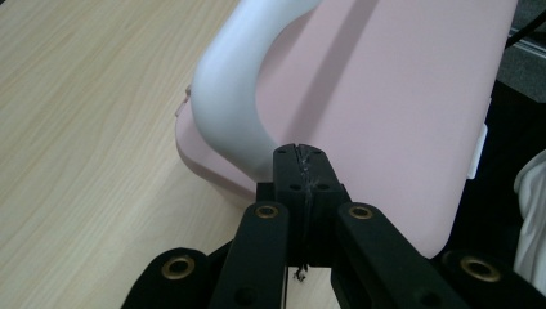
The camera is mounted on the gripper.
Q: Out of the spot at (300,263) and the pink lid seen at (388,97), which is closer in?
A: It looks like the spot at (300,263) is nearer.
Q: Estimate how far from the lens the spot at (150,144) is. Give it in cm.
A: The camera is 30.6 centimetres from the spot at (150,144).
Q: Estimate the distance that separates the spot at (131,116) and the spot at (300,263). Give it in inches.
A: ~11.7 inches
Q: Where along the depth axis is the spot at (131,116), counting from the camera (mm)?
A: 317 millimetres from the camera.
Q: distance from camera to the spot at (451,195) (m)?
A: Depth: 0.163 metres.
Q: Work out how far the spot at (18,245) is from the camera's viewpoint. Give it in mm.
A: Approximately 270 millimetres.
